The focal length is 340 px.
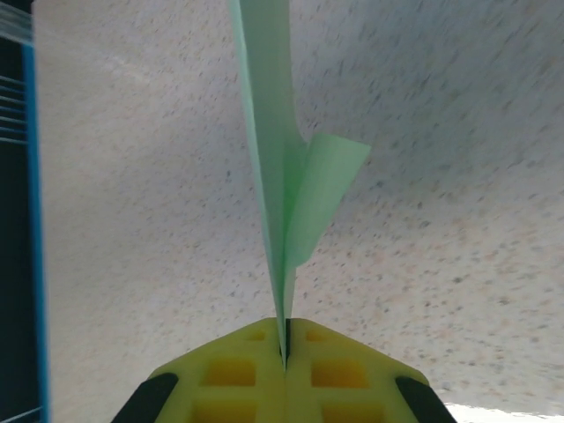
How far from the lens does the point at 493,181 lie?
0.619ft

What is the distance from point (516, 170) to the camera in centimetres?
18.3

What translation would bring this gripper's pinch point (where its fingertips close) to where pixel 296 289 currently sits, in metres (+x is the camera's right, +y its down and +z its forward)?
(0.010, 0.025, 0.165)

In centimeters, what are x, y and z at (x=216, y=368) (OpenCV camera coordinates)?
(-1.3, 3.2, 7.0)

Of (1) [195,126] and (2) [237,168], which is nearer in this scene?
(2) [237,168]

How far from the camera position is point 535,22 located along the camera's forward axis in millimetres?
180

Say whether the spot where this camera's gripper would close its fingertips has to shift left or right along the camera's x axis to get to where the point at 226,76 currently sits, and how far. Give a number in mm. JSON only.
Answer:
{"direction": "left", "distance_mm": 52}

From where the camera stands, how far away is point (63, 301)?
0.479m

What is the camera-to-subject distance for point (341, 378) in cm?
7.1

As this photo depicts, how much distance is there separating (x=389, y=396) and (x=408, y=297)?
0.170m

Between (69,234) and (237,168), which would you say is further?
(69,234)

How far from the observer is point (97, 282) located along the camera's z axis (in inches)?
16.80

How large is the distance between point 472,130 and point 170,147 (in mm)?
274

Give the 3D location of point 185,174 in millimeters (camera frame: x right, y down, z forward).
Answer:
(-95, -36, 337)

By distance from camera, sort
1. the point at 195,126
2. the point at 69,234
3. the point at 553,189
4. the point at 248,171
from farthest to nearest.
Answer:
the point at 69,234
the point at 195,126
the point at 248,171
the point at 553,189

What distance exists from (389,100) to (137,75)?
0.993ft

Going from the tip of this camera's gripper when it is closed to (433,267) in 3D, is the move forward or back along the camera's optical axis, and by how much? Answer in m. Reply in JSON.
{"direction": "forward", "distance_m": 0.112}

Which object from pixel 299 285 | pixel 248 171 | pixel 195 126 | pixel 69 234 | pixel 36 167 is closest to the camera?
pixel 299 285

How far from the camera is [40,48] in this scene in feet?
1.822

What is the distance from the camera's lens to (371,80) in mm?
231

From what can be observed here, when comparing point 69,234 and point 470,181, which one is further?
point 69,234

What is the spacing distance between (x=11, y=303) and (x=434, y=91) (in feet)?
2.104

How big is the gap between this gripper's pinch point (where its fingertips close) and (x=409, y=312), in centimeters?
14.5

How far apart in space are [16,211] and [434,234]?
2.101ft

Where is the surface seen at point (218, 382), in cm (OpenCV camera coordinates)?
(-1.3, 3.6, 7.1)

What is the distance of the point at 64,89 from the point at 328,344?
574mm

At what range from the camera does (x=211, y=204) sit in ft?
1.031
